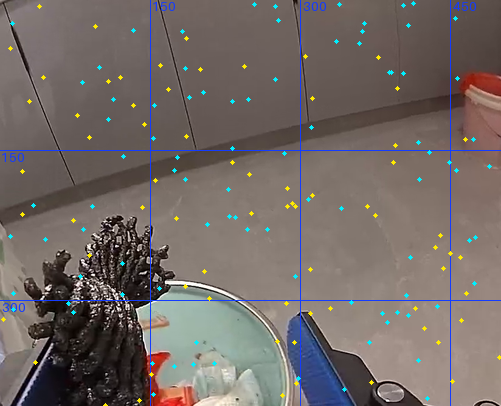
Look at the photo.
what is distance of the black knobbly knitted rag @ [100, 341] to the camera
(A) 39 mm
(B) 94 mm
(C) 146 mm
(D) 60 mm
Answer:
(B) 94 mm
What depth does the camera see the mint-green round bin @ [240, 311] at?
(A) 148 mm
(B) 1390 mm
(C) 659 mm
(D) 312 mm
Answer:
(D) 312 mm
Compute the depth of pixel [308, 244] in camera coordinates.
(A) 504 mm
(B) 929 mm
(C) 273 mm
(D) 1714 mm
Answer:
(B) 929 mm
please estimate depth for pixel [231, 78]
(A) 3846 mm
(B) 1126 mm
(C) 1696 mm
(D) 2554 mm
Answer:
(B) 1126 mm
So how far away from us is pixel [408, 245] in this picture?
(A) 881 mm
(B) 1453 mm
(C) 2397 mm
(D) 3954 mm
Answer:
(A) 881 mm
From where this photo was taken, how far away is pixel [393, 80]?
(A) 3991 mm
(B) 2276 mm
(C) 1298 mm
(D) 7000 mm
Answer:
(C) 1298 mm
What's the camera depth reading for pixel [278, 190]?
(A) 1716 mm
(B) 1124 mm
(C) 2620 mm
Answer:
(B) 1124 mm
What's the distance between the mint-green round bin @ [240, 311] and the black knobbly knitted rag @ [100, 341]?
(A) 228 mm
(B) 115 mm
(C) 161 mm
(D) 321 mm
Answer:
(A) 228 mm
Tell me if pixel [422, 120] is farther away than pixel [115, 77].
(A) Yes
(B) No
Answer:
(A) Yes
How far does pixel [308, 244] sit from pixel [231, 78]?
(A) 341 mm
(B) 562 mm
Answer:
(B) 562 mm
